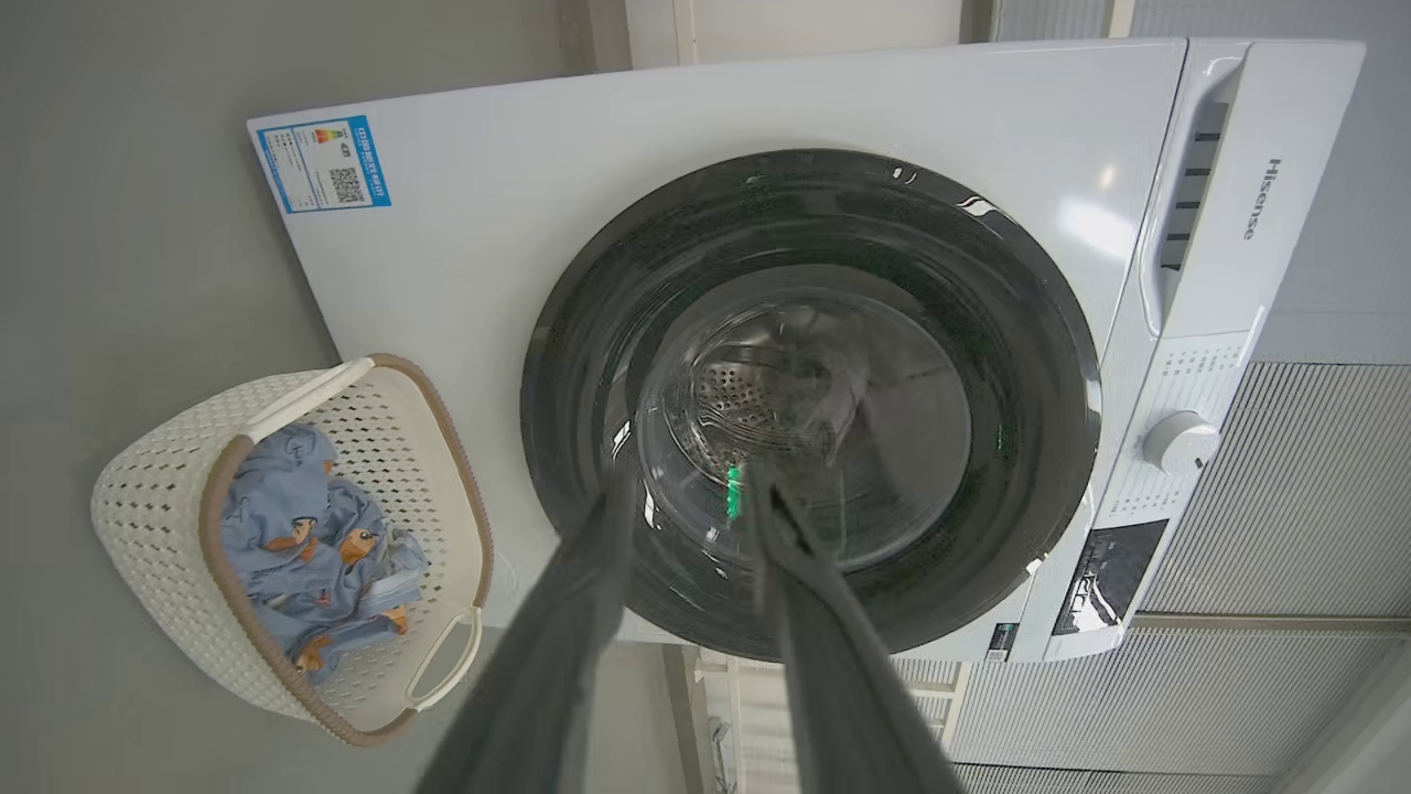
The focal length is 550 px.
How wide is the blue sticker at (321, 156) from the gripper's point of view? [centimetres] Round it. 6 centimetres
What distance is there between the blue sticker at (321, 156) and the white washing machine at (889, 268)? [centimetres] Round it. 43 centimetres
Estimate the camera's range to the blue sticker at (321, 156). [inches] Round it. 16 inches
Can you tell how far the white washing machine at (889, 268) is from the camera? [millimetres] 382 millimetres
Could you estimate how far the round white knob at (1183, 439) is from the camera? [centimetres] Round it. 42 centimetres
